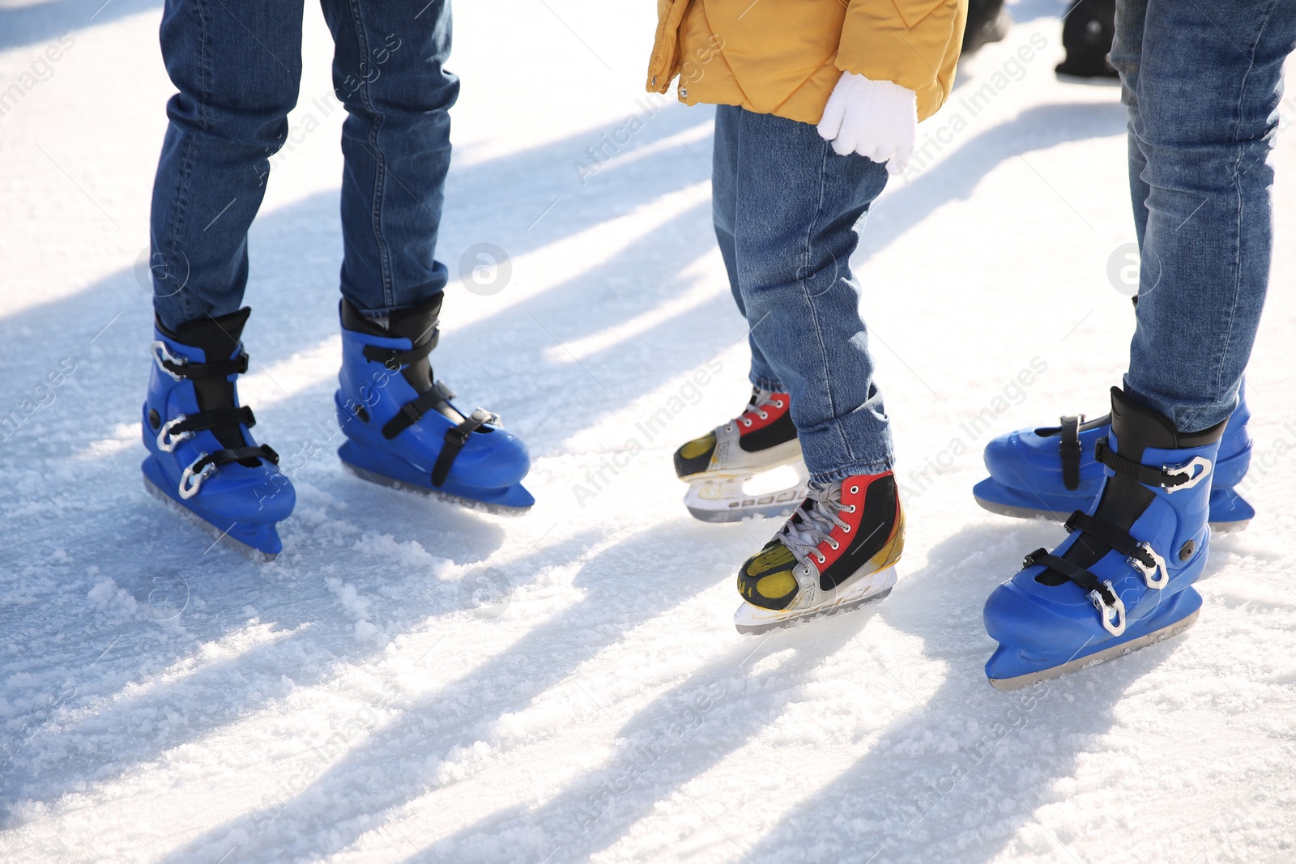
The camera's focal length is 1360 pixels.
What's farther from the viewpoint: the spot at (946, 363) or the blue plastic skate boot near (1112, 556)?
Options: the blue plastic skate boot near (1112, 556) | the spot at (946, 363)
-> the spot at (946, 363)
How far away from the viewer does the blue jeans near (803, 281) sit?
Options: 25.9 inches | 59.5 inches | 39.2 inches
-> 59.5 inches
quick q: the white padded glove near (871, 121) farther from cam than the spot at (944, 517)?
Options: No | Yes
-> No
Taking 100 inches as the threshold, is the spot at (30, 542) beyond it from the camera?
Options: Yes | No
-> No
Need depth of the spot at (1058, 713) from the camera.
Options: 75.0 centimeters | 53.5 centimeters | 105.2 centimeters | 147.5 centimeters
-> 147.5 centimeters
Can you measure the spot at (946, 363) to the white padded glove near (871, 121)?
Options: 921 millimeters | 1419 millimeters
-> 921 millimeters
